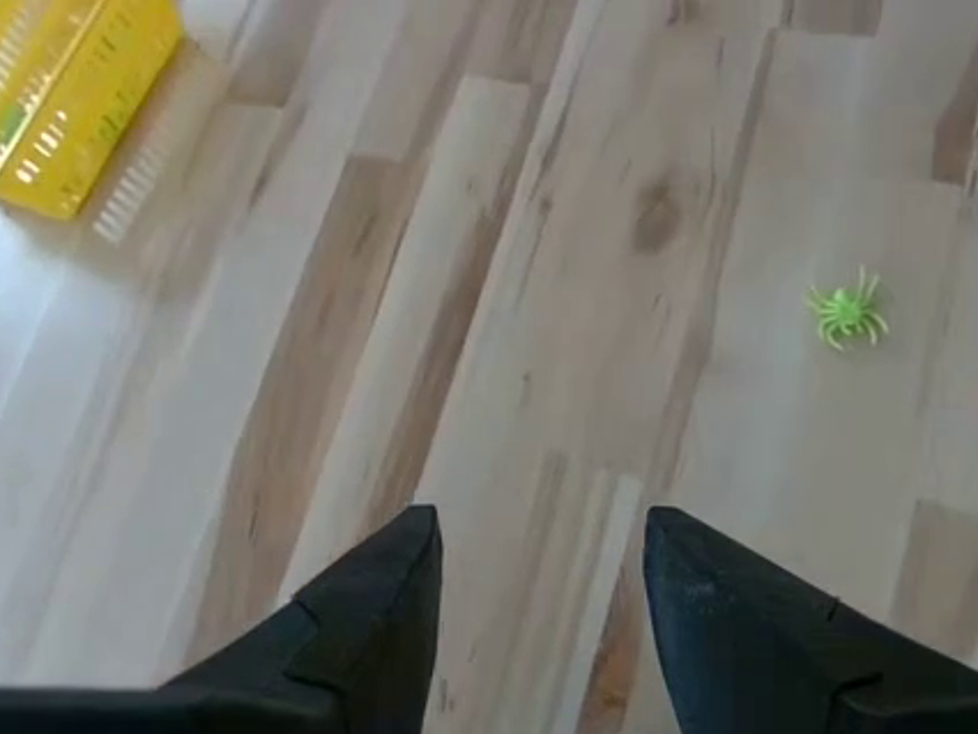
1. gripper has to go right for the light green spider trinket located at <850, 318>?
yes
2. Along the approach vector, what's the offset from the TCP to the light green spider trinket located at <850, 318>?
approx. 18.5cm
